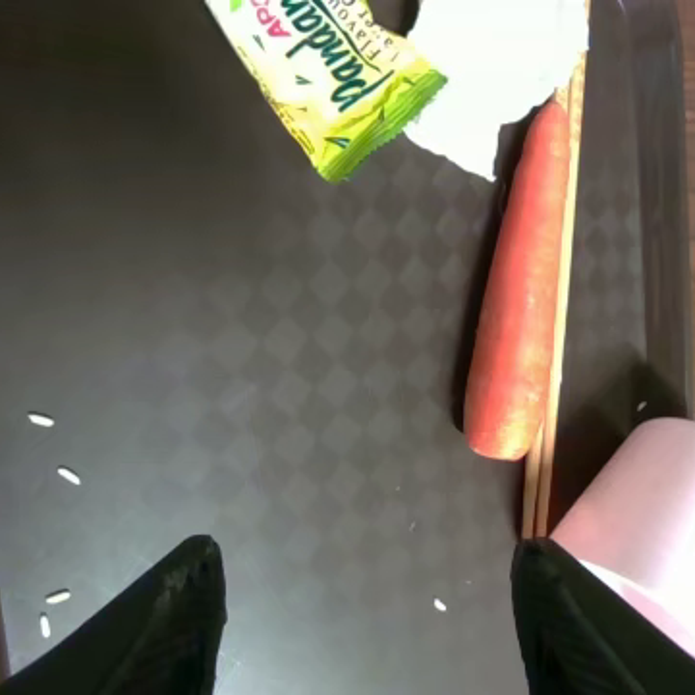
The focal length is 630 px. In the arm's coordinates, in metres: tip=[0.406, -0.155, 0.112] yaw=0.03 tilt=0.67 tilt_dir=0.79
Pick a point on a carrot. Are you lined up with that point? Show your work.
Carrot: pixel (512, 356)
Spot straight below the gripper: (185, 450)
Gap right in the image ≈ 0.112 m
Gap up in the image ≈ 0.030 m
Image right, in the arm's axes = (cos(yaw), sin(yaw)) = (cos(0.03), sin(0.03)) = (1.000, 0.030)
Image up, in the arm's axes = (-sin(yaw), cos(yaw)) = (-0.030, 1.000)
Move = gap right × image right + gap up × image up = 0.112 × (1.000, 0.030) + 0.030 × (-0.030, 1.000) = (0.111, 0.033) m
New position = tip + move = (0.406, -0.155) + (0.111, 0.033) = (0.517, -0.122) m
Distance to move = √(0.111² + 0.033²) = 0.116 m
Lined up (within 0.02 m)? 0.116 ≥ 0.02, so no
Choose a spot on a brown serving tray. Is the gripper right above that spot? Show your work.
Brown serving tray: pixel (182, 298)
Spot straight below the gripper: (185, 450)
Gap right in the image ≈ -0.002 m
Gap up in the image ≈ 0.047 m
Image right, in the arm's axes = (cos(yaw), sin(yaw)) = (cos(0.03), sin(0.03)) = (1.000, 0.030)
Image up, in the arm's axes = (-sin(yaw), cos(yaw)) = (-0.030, 1.000)
Move = gap right × image right + gap up × image up = -0.002 × (1.000, 0.030) + 0.047 × (-0.030, 1.000) = (-0.003, 0.047) m
New position = tip + move = (0.406, -0.155) + (-0.003, 0.047) = (0.403, -0.108) m
Distance to move = √((-0.003)² + 0.047²) = 0.047 m
Lined up (within 0.02 m)? 0.047 ≥ 0.02, so no
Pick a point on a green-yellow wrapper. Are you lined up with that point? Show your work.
Green-yellow wrapper: pixel (350, 83)
Spot straight below the gripper: (185, 450)
Gap right in the image ≈ 0.051 m
Gap up in the image ≈ 0.120 m
Image right, in the arm's axes = (cos(yaw), sin(yaw)) = (cos(0.03), sin(0.03)) = (1.000, 0.030)
Image up, in the arm's axes = (-sin(yaw), cos(yaw)) = (-0.030, 1.000)
Move = gap right × image right + gap up × image up = 0.051 × (1.000, 0.030) + 0.120 × (-0.030, 1.000) = (0.047, 0.122) m
New position = tip + move = (0.406, -0.155) + (0.047, 0.122) = (0.453, -0.033) m
Distance to move = √(0.047² + 0.122²) = 0.131 m
Lined up (within 0.02 m)? 0.131 ≥ 0.02, so no
